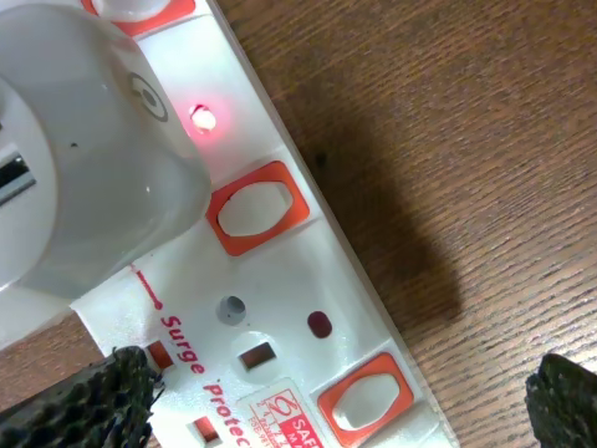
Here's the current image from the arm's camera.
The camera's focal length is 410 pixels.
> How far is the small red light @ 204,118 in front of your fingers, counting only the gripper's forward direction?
About 2.3 centimetres.
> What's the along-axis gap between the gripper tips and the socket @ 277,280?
About 1.2 centimetres.
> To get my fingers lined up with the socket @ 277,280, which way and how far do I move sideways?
Left by 1.6 centimetres.
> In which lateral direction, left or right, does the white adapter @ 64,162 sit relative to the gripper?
Left.
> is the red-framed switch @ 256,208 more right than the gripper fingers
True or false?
False.
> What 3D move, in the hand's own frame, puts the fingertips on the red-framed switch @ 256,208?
Left by 2.1 centimetres; up by 3.4 centimetres; forward by 1.7 centimetres.
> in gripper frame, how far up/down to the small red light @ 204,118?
Up by 5.4 centimetres.
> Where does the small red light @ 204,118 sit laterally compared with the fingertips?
Left by 3.3 centimetres.
